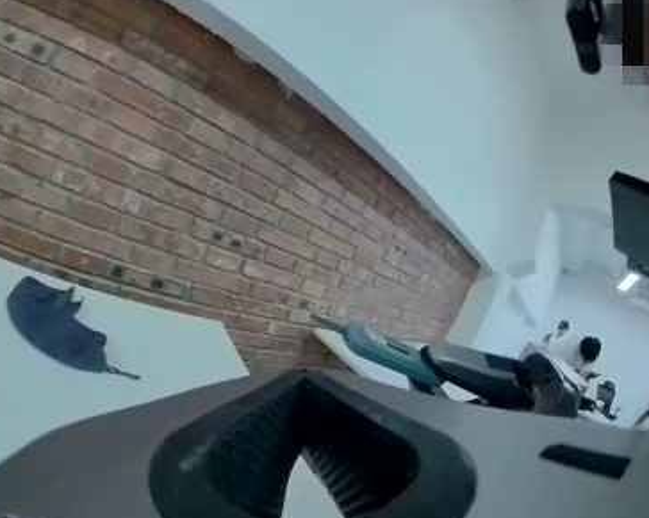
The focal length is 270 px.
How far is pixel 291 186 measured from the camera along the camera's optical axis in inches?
30.46

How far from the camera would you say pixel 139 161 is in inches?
20.01

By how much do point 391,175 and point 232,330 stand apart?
2.660 ft

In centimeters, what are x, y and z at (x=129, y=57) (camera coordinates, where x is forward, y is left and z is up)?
(41.2, 42.4, 44.5)

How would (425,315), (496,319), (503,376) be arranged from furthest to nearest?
(496,319), (425,315), (503,376)

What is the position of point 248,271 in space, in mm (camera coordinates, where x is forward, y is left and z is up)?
(777, 224, -38)

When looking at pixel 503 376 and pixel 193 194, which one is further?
pixel 193 194

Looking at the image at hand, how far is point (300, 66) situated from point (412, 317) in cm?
134.2

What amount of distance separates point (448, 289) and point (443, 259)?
0.941ft

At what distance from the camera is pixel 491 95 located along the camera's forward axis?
3.624ft

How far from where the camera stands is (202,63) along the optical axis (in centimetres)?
51.3

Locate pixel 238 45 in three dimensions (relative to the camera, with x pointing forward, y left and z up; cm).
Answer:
(50.2, 19.4, 50.2)

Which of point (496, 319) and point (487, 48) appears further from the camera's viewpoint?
point (496, 319)

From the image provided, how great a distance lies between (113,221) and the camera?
20.12 inches

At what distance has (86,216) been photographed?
0.470 meters

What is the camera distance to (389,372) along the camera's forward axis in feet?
2.859

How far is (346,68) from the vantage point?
61.1 centimetres

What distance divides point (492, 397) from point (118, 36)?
2.808 feet

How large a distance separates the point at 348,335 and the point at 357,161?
818mm

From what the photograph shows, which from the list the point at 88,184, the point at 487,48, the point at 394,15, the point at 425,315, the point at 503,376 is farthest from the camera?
the point at 425,315

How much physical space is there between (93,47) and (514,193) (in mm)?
2158

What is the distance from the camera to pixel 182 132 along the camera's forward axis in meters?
0.546

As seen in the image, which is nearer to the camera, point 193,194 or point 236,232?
point 193,194
